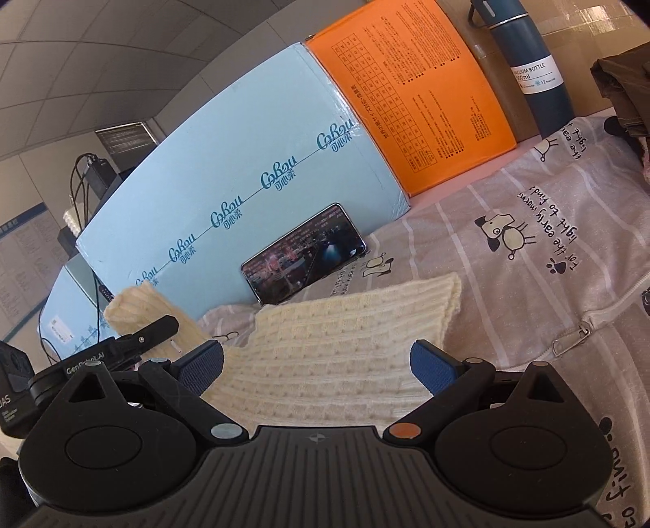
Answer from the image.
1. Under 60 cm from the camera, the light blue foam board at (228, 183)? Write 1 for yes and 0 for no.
1
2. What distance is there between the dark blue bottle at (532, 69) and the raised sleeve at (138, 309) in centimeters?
48.9
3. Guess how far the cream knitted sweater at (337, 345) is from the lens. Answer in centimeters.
22.4
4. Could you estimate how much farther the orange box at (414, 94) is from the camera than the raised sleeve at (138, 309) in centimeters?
12.5
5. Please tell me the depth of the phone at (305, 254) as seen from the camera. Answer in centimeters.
38.9
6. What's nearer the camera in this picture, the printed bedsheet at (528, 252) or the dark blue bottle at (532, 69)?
printed bedsheet
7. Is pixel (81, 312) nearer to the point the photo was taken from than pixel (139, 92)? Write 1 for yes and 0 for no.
1
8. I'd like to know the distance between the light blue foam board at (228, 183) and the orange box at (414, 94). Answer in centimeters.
28.2
